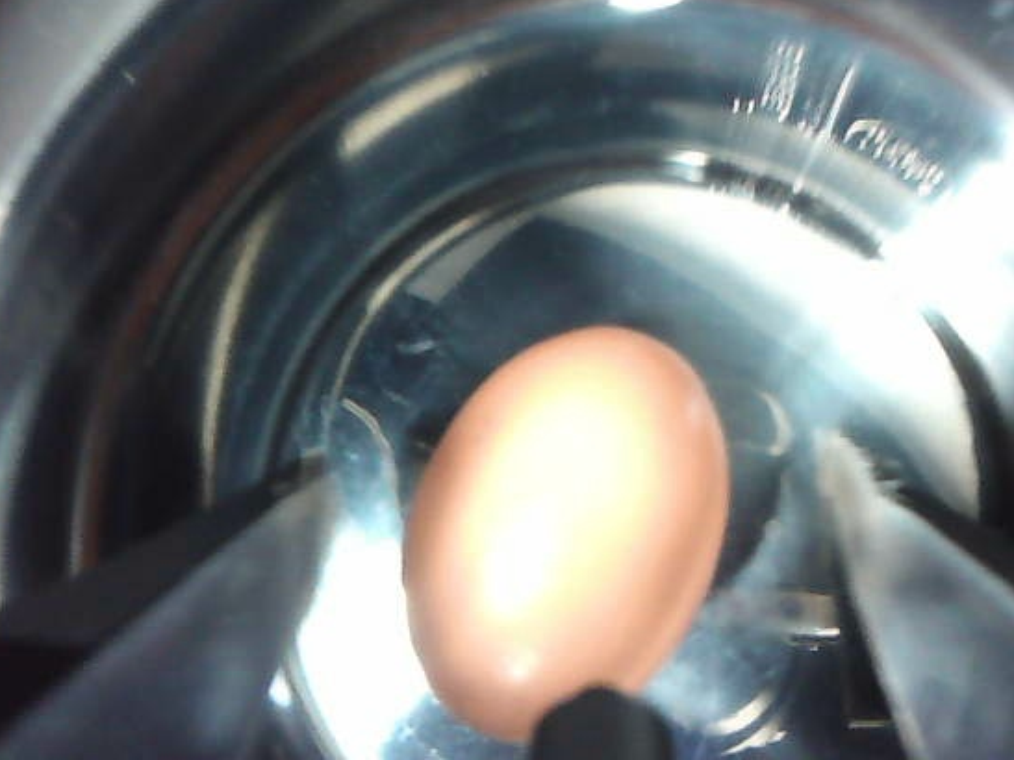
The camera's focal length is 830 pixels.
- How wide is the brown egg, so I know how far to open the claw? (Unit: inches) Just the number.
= 1.7
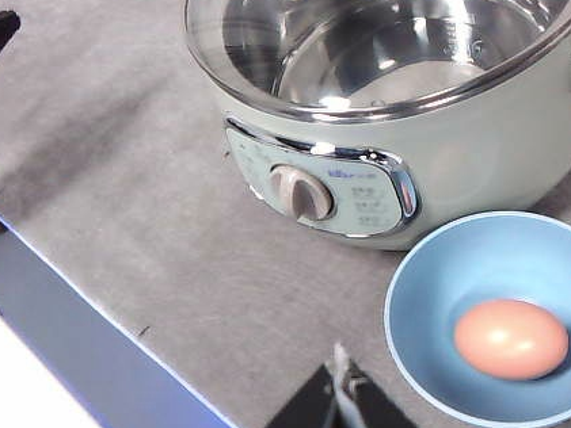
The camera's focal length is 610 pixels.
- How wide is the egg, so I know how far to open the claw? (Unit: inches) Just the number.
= 2.4
